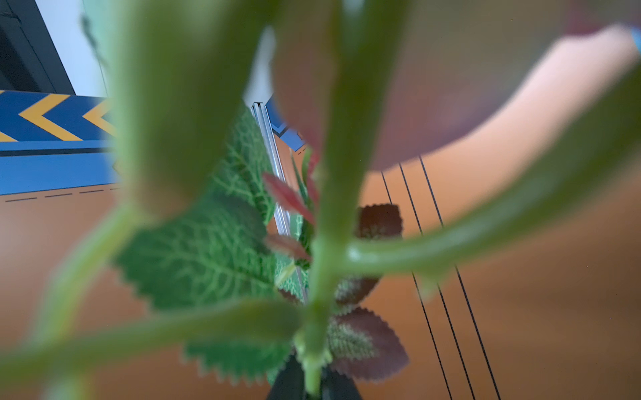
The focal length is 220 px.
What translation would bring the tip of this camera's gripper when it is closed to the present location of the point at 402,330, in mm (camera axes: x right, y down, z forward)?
(166, 185, 322)

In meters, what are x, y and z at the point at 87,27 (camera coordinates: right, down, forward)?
(-0.043, -0.030, 0.043)

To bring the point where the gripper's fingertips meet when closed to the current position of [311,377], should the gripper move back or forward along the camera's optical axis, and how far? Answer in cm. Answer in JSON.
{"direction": "back", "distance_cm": 3.2}

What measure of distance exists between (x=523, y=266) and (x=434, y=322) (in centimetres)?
16.0

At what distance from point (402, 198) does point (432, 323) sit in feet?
0.65

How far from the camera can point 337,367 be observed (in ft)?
0.21

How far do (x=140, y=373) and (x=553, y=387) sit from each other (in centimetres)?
64.2

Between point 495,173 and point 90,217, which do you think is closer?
point 495,173

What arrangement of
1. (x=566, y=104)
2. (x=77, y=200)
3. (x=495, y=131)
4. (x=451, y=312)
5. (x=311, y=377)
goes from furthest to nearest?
(x=77, y=200) > (x=451, y=312) > (x=495, y=131) > (x=566, y=104) > (x=311, y=377)

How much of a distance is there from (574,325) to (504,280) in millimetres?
65

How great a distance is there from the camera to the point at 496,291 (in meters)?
0.29

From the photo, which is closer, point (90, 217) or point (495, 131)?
point (495, 131)

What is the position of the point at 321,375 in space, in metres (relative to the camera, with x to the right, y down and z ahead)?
(0.002, 0.047, 0.063)

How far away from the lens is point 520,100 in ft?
0.82

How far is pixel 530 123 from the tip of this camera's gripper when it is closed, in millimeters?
311

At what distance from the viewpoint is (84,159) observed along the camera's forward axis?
17.62 inches

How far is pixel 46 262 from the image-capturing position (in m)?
0.39

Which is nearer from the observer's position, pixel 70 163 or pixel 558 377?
pixel 558 377

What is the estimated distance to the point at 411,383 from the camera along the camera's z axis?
1.371 feet

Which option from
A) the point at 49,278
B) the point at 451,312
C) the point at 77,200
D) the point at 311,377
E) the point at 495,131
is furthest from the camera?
the point at 77,200

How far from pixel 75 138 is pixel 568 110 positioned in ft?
2.51

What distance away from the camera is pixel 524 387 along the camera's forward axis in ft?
0.94

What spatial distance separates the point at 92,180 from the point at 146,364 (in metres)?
0.35

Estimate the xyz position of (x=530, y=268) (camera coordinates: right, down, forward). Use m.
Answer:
(0.258, 0.081, 0.265)

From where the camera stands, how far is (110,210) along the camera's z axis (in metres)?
0.46

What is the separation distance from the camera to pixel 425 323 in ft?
1.25

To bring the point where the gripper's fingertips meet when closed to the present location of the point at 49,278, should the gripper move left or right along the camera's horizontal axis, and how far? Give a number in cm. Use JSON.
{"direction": "left", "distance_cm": 45.9}
